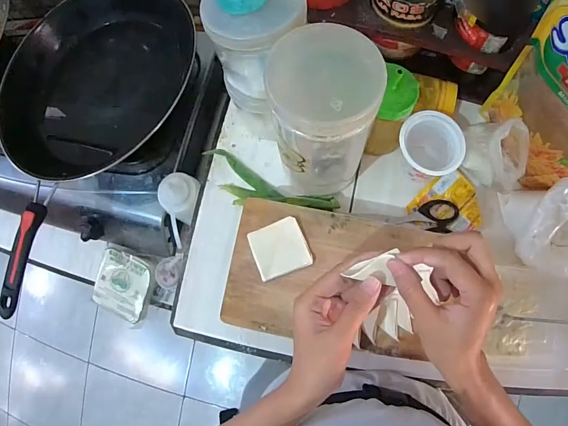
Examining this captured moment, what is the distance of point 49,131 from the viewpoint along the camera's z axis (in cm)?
57.3

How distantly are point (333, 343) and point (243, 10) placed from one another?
26.8cm

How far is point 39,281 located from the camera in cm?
137.1

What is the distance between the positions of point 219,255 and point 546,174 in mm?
394

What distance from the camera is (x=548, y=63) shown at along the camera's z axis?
300 mm

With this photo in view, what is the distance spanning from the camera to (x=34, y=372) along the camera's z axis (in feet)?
4.33

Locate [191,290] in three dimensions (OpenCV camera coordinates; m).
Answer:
(-0.111, 0.093, 0.469)

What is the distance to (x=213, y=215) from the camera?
1.572ft

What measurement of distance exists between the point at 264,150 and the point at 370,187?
13.7 cm

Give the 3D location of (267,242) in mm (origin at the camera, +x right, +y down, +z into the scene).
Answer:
(-16, 29, 401)

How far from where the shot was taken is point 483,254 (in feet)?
0.88

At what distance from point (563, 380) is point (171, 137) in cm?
66.4

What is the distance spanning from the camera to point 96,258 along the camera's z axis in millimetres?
679

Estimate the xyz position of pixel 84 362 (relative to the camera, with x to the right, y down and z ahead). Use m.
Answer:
(-0.767, 0.563, 1.333)

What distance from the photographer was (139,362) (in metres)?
1.32

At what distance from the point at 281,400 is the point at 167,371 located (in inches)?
45.48

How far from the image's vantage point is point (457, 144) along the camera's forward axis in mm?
398

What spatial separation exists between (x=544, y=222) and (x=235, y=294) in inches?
13.13
